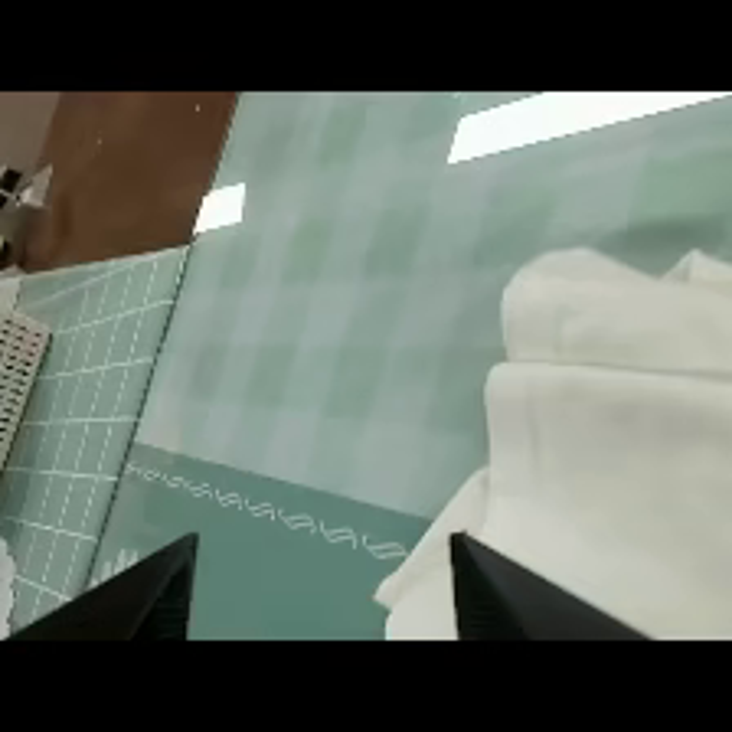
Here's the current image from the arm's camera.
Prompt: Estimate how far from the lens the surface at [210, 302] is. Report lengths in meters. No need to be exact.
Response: About 0.55 m

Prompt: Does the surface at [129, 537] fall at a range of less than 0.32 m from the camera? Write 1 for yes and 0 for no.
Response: 0

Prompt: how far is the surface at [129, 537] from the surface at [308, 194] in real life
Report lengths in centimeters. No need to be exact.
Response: About 28 cm

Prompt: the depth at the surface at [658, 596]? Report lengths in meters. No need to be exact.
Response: About 0.24 m

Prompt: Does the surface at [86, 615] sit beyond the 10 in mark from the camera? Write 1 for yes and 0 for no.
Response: 0

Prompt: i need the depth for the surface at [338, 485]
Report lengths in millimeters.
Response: About 386 mm

